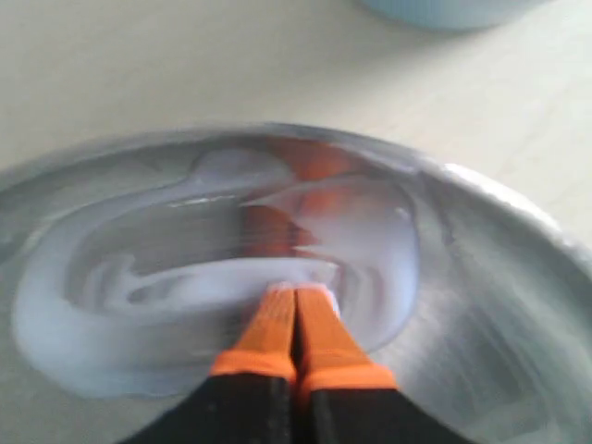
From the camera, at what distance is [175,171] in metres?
0.11

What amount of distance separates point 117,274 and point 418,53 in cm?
9.4

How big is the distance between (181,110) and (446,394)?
0.11 m

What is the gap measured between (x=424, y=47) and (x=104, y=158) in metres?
0.08

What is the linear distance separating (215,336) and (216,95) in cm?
6.3

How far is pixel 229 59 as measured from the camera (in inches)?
4.47

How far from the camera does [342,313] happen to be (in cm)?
12.3

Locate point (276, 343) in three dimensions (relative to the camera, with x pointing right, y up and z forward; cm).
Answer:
(-0.3, -2.7, 8.7)

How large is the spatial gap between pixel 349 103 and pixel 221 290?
0.06 metres

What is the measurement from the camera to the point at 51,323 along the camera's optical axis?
120mm

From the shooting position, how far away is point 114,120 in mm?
115

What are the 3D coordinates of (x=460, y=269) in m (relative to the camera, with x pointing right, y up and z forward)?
(0.043, -0.018, 0.120)

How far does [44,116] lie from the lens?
0.12 metres

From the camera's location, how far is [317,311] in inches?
4.00

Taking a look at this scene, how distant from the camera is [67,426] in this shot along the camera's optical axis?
0.13 metres

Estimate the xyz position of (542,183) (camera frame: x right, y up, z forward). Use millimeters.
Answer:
(65, 5, 120)

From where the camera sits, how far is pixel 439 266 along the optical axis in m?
0.12

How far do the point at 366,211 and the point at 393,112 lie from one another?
2.6 cm
